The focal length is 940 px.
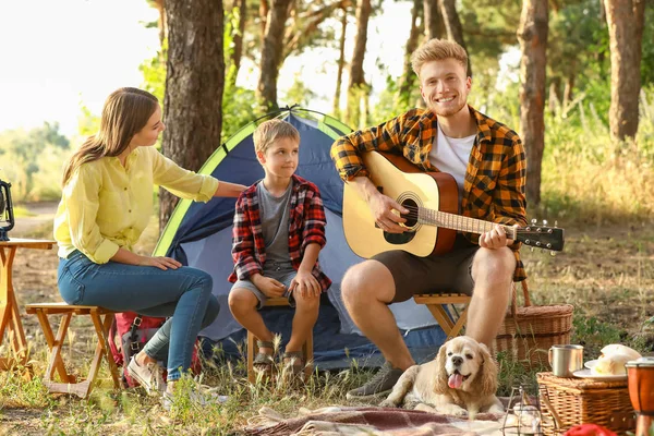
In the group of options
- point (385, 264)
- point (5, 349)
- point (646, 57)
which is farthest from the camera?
point (646, 57)

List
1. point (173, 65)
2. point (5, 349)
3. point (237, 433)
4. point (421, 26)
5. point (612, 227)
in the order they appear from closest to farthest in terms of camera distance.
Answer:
1. point (237, 433)
2. point (5, 349)
3. point (173, 65)
4. point (612, 227)
5. point (421, 26)

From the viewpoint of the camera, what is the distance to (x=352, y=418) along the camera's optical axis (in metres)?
3.71

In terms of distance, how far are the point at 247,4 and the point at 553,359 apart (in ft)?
70.1

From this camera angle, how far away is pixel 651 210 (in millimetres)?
10906

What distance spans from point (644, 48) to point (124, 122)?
54.6 ft

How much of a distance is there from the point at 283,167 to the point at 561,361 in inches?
80.6

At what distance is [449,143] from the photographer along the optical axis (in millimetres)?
4562

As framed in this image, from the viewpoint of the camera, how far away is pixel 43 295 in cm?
809

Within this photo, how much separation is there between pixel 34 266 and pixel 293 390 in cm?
682

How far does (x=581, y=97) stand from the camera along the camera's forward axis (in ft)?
39.9

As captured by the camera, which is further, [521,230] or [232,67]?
[232,67]

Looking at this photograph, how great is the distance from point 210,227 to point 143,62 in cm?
596

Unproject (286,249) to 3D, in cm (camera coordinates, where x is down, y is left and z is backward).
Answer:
(16, 21, -482)

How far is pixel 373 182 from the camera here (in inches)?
191

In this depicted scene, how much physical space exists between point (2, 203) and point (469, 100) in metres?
8.94

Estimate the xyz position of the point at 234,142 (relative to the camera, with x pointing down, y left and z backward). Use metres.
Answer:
(-0.45, 0.55, -5.59)

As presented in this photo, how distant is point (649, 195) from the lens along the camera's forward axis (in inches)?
431

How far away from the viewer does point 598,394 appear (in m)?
2.98

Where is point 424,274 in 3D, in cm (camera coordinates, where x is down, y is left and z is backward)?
(26, -46, -444)

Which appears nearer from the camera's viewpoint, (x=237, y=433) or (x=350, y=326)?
(x=237, y=433)

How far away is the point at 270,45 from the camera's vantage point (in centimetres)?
1354
